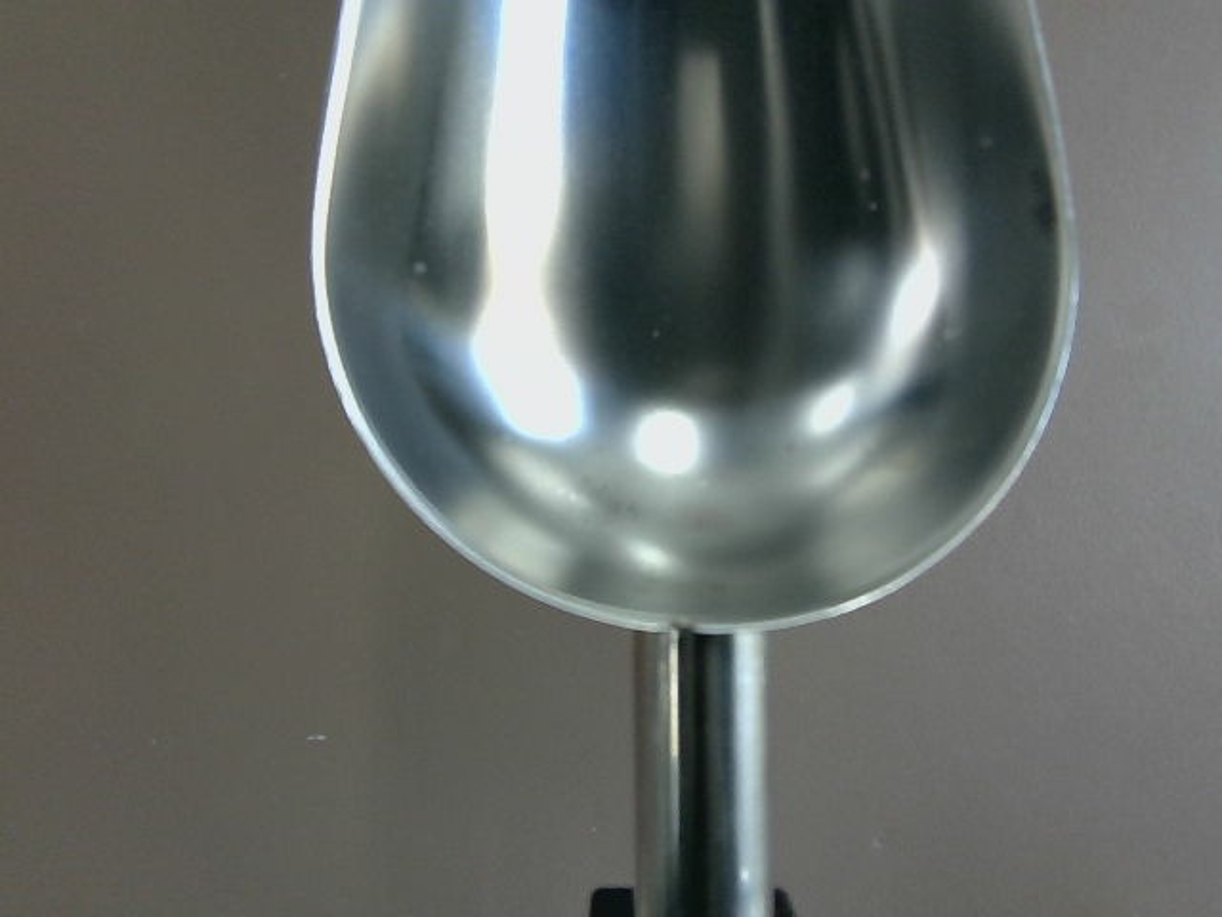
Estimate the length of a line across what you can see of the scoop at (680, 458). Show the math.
Actual size ≈ 12.1 cm
Endpoints: (375, 458), (1024, 458)
Size in pixels = 1024 − 375 = 649 px
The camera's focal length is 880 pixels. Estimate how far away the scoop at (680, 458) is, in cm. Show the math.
Distance from the camera = focal length × actual size ÷ size in pixels = 880 × 12.1 ÷ 649 = 16.4 cm
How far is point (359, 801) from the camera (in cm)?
29.2
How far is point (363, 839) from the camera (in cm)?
29.3
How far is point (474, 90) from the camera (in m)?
0.147
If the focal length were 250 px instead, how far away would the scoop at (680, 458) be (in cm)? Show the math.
Distance from the camera = focal length × actual size ÷ size in pixels = 250 × 12.1 ÷ 649 = 4.7 cm
